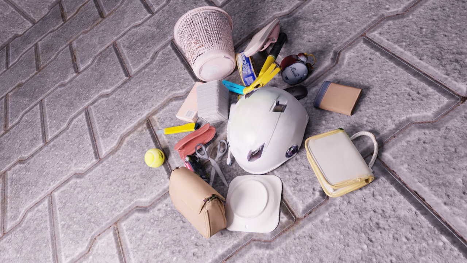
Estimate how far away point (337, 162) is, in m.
0.81
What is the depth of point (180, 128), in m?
1.18
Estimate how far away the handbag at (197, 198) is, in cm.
92.4
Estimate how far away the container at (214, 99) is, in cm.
111.8
